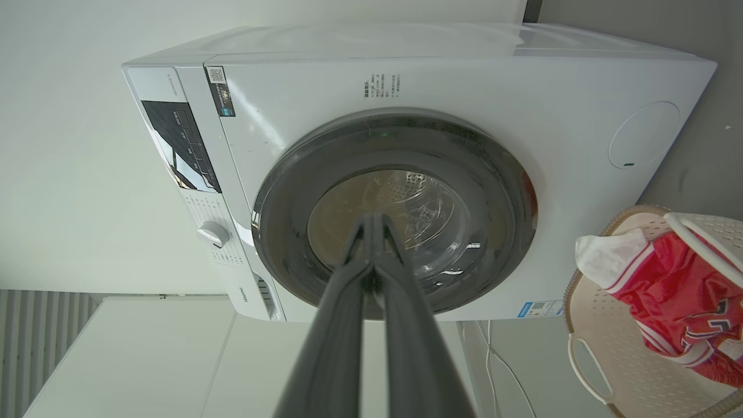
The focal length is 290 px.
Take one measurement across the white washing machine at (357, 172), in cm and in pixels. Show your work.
Physical size ≈ 81.7 cm
Endpoints: (170, 173), (654, 171)
Size in the image = √((654 - 170)² + (173 - 171)²) = 484 px
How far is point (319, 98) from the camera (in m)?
0.39
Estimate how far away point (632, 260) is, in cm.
44.2
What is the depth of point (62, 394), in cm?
110.9
